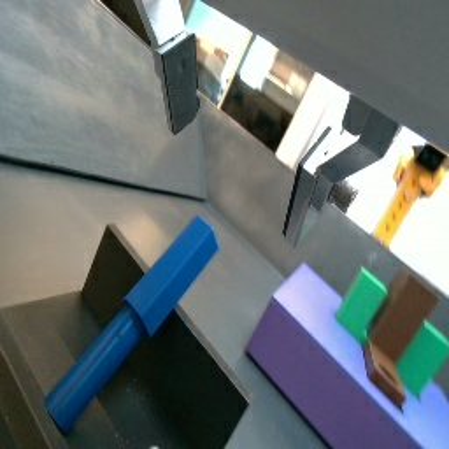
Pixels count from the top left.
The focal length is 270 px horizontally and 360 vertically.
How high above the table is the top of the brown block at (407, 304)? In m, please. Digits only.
0.128
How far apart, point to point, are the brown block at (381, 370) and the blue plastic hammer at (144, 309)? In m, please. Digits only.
0.230
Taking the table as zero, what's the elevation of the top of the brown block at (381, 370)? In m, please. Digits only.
0.064
